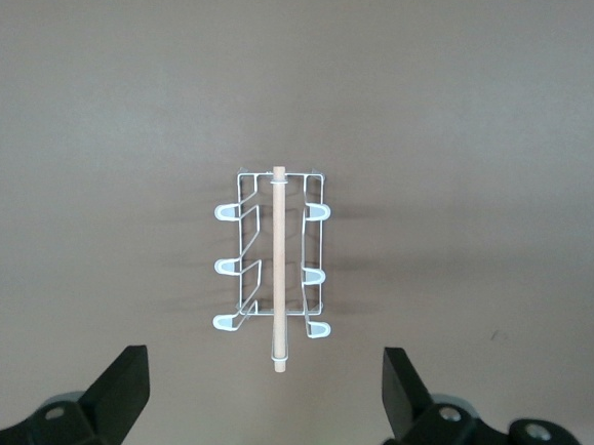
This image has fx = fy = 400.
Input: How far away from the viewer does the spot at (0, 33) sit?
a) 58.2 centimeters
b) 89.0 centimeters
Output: a
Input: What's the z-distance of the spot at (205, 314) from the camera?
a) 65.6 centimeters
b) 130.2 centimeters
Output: a
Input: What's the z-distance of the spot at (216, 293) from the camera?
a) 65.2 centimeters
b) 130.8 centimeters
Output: a
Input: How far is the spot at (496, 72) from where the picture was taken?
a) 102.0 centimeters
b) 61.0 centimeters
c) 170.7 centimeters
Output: b
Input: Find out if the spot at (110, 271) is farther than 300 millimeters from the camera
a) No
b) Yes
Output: b
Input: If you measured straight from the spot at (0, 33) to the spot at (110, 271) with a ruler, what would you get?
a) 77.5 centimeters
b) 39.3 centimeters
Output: b
